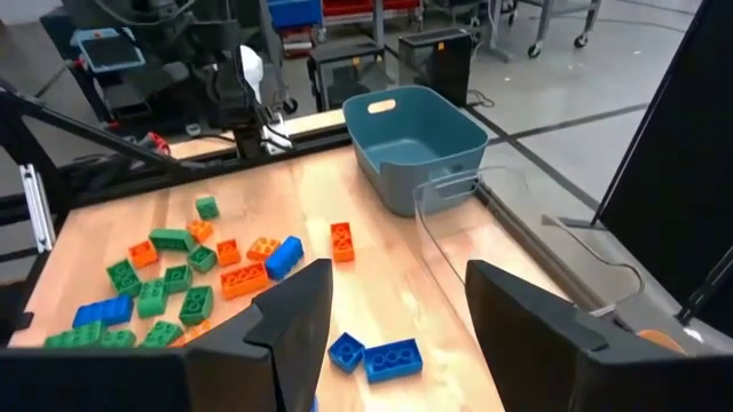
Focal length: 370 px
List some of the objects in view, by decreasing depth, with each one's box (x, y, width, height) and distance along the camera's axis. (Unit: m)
1. teal plastic bin: [342, 86, 146, 130]; 0.818 m
2. green toy brick: [196, 197, 23, 23]; 0.653 m
3. orange toy brick: [188, 220, 25, 24]; 0.605 m
4. green toy brick: [149, 229, 47, 23]; 0.586 m
5. orange toy brick: [129, 240, 29, 29]; 0.576 m
6. orange toy brick: [246, 237, 35, 24]; 0.570 m
7. orange toy brick: [216, 239, 25, 28]; 0.562 m
8. orange toy brick: [331, 222, 24, 40]; 0.557 m
9. green toy brick: [187, 246, 29, 28]; 0.557 m
10. blue toy brick: [265, 236, 39, 44]; 0.540 m
11. green toy brick: [107, 260, 35, 36]; 0.540 m
12. green toy brick: [164, 264, 28, 30]; 0.531 m
13. orange toy brick: [221, 262, 47, 38]; 0.525 m
14. green toy brick: [137, 279, 30, 39]; 0.506 m
15. blue toy brick: [72, 294, 62, 34]; 0.494 m
16. green toy brick: [179, 286, 34, 40]; 0.494 m
17. green toy brick: [140, 320, 43, 28]; 0.459 m
18. blue toy brick: [328, 333, 36, 40]; 0.429 m
19. blue toy brick: [363, 339, 60, 44]; 0.426 m

